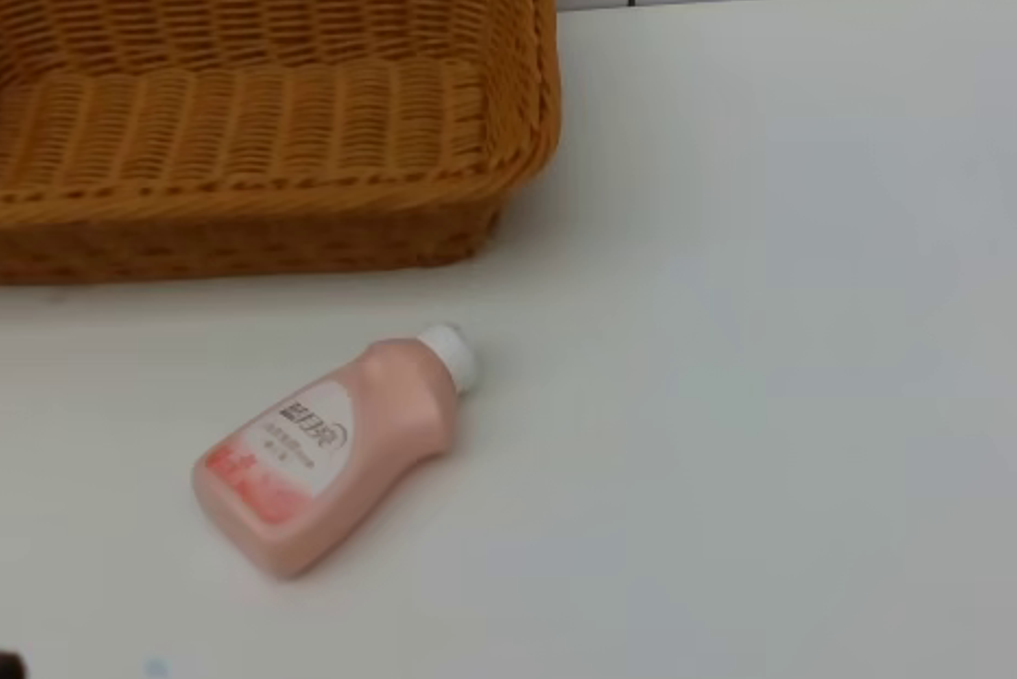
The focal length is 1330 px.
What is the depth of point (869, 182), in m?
0.58
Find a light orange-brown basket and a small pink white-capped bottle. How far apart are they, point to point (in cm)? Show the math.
Light orange-brown basket: pixel (291, 99), depth: about 63.9 cm
Small pink white-capped bottle: pixel (291, 483), depth: about 44.6 cm
Offset across the image: about 17.0 cm
Depth offset = 63.9 - 44.6 = 19.3 cm
Total distance = sqrt(offset across the image^2 + depth offset^2) = sqrt(17.0^2 + 19.3^2) = 25.7 cm
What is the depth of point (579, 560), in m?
0.46
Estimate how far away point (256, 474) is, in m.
0.45
